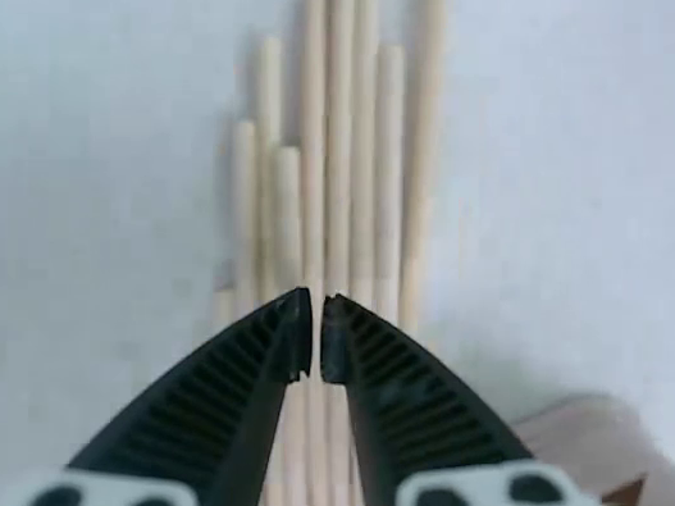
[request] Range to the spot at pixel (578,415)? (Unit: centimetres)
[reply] Roughly 17.4 cm.
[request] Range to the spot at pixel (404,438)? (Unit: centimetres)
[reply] Roughly 9.1 cm.
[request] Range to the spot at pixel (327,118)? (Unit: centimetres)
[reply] Roughly 15.0 cm.
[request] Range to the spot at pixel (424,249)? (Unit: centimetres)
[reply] Roughly 16.0 cm.
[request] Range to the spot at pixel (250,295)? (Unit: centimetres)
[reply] Roughly 15.5 cm.
